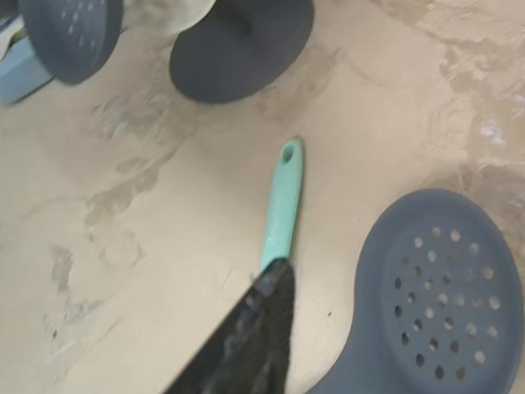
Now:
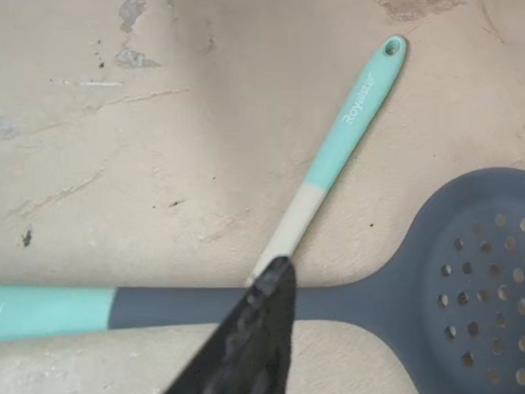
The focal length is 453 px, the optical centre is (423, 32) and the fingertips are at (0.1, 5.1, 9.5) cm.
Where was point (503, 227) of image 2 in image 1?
[422, 246]
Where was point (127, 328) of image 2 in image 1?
out of view
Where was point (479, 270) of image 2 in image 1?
[420, 293]
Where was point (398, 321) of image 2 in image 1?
[378, 379]
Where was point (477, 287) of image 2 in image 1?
[424, 308]
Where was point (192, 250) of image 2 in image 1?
out of view
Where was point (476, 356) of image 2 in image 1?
[444, 365]
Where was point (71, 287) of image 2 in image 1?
out of view
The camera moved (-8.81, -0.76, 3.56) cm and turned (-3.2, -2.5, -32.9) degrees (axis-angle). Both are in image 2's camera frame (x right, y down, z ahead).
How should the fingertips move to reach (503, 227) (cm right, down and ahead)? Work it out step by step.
In image 1: (422, 246)
Lens distortion: small
Corrected for the turn = (422, 246) rotated by (3.2, 2.5, 32.9) degrees = (335, 188)
Parallax in x = 335 − 503 = -168 px
Pixels from centre = 335 − 423 = -88 px
Depth = (focal length × move right − pixels from centre × move ahead) ÷ parallax = (453 × (-8.81) − (-88) × 3.56) ÷ (-168) = (-3990.93 − (-313.28)) ÷ (-168) = -3677.65 ÷ (-168) = 21.9 cm
Right of the camera ≈ 3.8 cm
Down from the camera ≈ 8.8 cm
Offset = (right, down, depth) − fingertips = (3.8, 8.8, 21.9) − (0.1, 5.1, 9.5) = (3.7, 3.7, 12.4) cm
If I closed now, would that point be between the fingertips? no
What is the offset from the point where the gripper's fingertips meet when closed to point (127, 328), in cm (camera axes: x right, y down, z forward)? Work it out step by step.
In image 1: out of view, so can't triangulate
Depth ≈ 19.1 cm
Right of the camera ≈ -12.6 cm
Down from the camera ≈ 11.7 cm
Offset = (right, down, depth) − fingertips = (-12.6, 11.7, 19.1) − (0.1, 5.1, 9.5) = (-12.7, 6.6, 9.6) cm
If I closed now, would that point be between the fingertips? no
